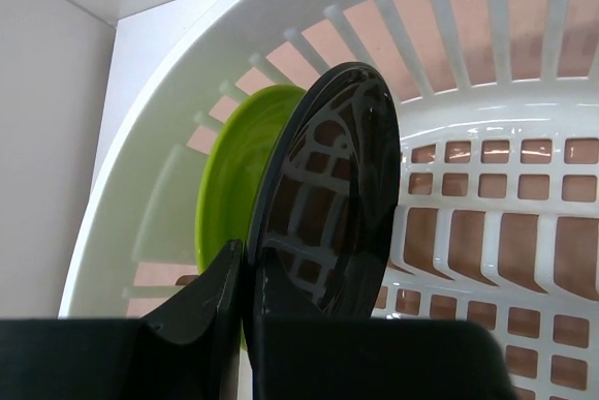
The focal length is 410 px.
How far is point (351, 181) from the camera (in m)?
0.188
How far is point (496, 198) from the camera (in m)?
0.250
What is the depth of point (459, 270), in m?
0.231
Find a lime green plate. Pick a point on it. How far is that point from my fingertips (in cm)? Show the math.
Where the fingertips would meet: pixel (251, 252), depth ~ 14.9 cm
Lime green plate: pixel (244, 144), depth ~ 19.9 cm
Forward = object depth - fingertip depth = 19.9 - 14.9 = 5.0 cm
Right of the fingertips ~ -0.6 cm
Down from the fingertips ~ -4.8 cm
Distance = sqrt(forward**2 + right**2 + down**2) = sqrt(5.0**2 + (-0.6)**2 + (-4.8)**2) = 7.0 cm
